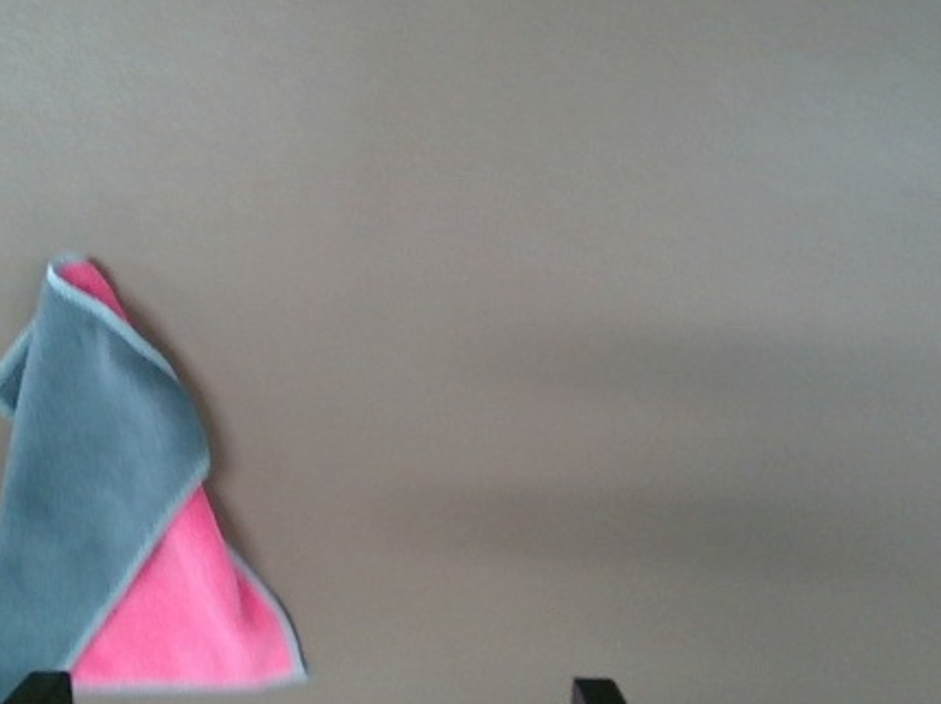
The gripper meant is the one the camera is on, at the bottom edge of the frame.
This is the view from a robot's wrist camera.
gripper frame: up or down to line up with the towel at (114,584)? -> Move the gripper down.
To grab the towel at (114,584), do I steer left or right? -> Left.
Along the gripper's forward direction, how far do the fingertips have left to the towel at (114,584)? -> Around 27.1cm forward.
